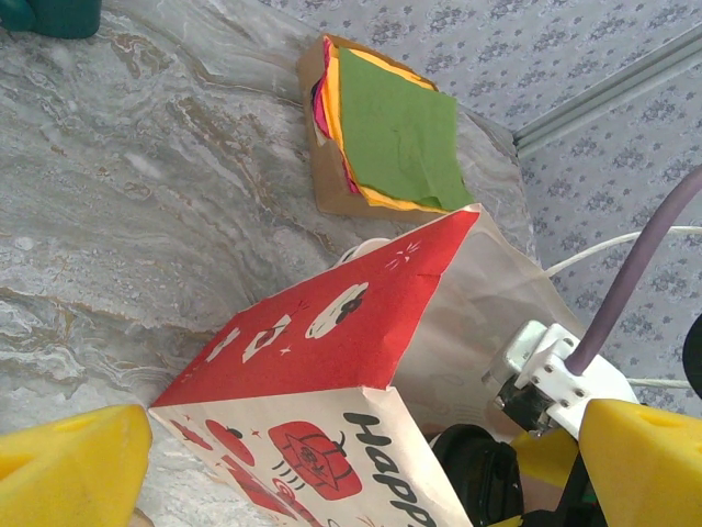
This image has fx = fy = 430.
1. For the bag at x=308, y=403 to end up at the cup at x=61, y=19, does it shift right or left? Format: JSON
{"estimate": "left"}
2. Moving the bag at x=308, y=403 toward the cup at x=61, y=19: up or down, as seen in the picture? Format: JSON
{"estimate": "up"}
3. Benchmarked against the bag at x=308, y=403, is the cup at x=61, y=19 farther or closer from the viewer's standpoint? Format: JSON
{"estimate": "farther"}
